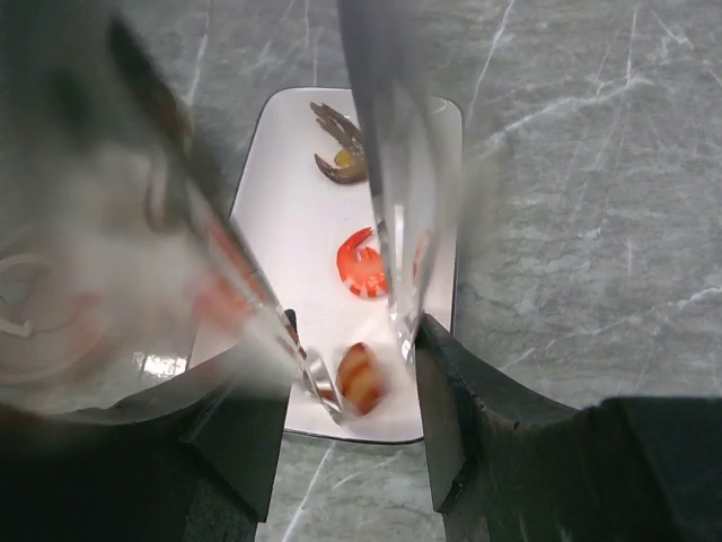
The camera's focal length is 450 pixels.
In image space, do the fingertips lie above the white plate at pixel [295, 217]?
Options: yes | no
no
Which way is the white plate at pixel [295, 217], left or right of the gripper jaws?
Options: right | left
left
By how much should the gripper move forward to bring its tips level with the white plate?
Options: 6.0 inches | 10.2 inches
6.0 inches
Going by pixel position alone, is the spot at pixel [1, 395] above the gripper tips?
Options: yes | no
no
